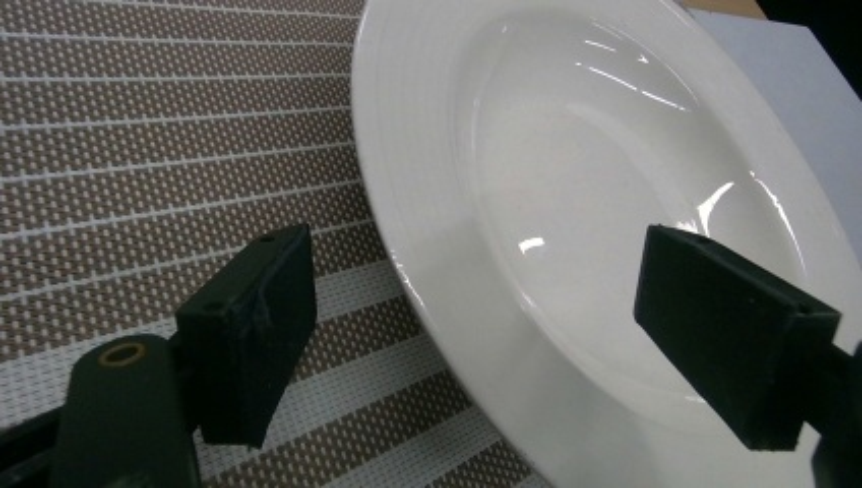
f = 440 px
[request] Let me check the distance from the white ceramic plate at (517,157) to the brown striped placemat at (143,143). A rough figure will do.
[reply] 4 inches
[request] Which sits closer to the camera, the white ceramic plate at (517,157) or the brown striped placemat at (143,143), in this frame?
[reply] The brown striped placemat
